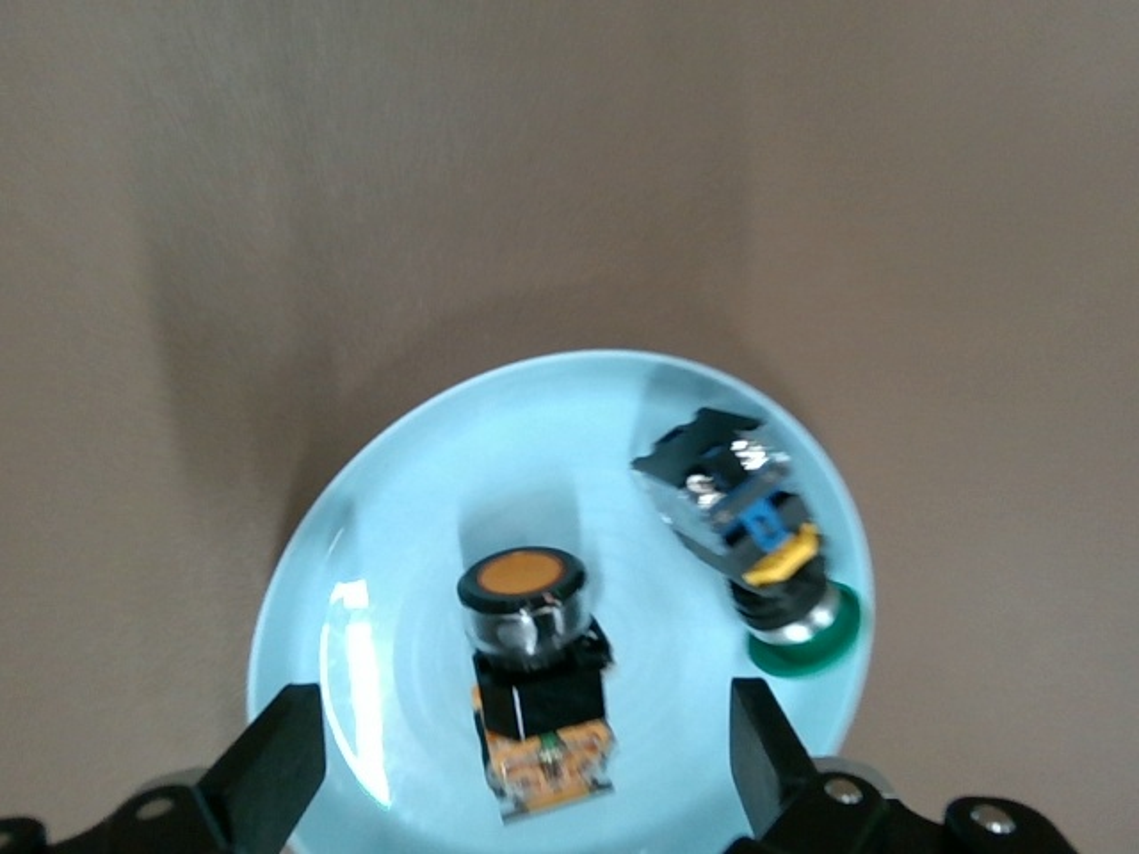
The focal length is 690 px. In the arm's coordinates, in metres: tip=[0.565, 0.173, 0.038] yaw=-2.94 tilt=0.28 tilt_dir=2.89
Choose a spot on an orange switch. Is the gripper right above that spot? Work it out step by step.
Orange switch: at (527, 678)
Going straight down, the gripper lands at: (520, 663)
Offset right in the image ≈ 0.002 m
Offset up in the image ≈ -0.005 m
Image right, in the arm's axes = (cos(yaw), sin(yaw)) = (cos(-2.94), sin(-2.94)) = (-0.980, -0.200)
Image up, in the arm's axes = (-sin(yaw), cos(yaw)) = (0.200, -0.980)
Move = offset right × image right + offset up × image up = 0.002 × (-0.980, -0.200) + (-0.005) × (0.200, -0.980) = (-0.003, 0.004) m
Goal = tip + move = (0.565, 0.173) + (-0.003, 0.004) = (0.562, 0.177) m
Distance to move = √((-0.003)² + 0.004²) = 0.005 m
Lined up (within 0.02 m)? 0.005 < 0.02, so yes
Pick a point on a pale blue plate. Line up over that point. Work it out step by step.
Pale blue plate: at (356, 589)
Going straight down, the gripper lands at: (520, 663)
Offset right in the image ≈ -0.041 m
Offset up in the image ≈ 0.014 m
Image right, in the arm's axes = (cos(yaw), sin(yaw)) = (cos(-2.94), sin(-2.94)) = (-0.980, -0.200)
Image up, in the arm's axes = (-sin(yaw), cos(yaw)) = (0.200, -0.980)
Move = offset right × image right + offset up × image up = -0.041 × (-0.980, -0.200) + 0.014 × (0.200, -0.980) = (0.043, -0.006) m
Goal = tip + move = (0.565, 0.173) + (0.043, -0.006) = (0.608, 0.167) m
Distance to move = √(0.043² + (-0.006)²) = 0.043 m
Already lined up (within 0.02 m)? 0.043 ≥ 0.02, so no
